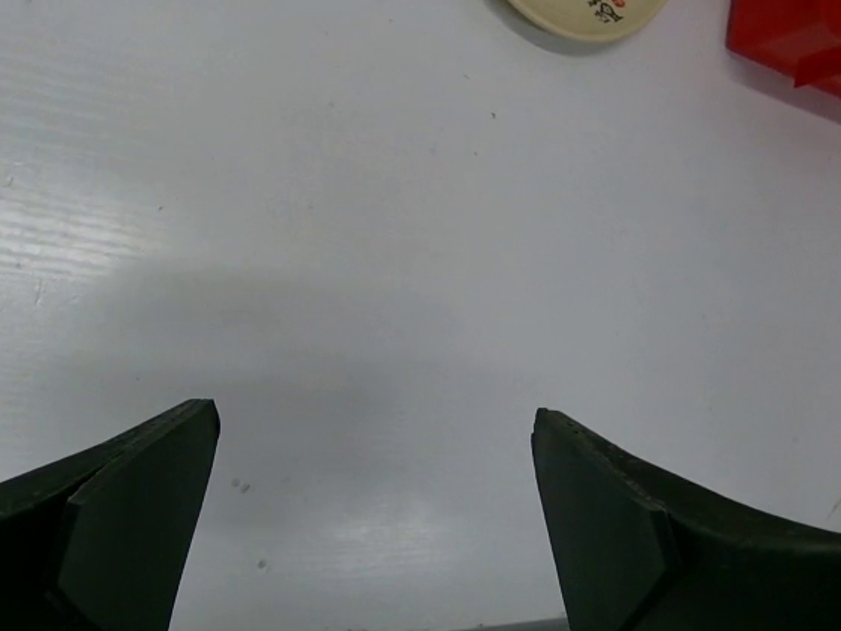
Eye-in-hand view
### Moving forward 400 millimeters along where it's aimed, does the hand stay short of the red bin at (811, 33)?
[A] Yes
[B] No
[B] No

### Horizontal alignment with the red bin requires moving which way, left or right?
[A] left
[B] right
[B] right

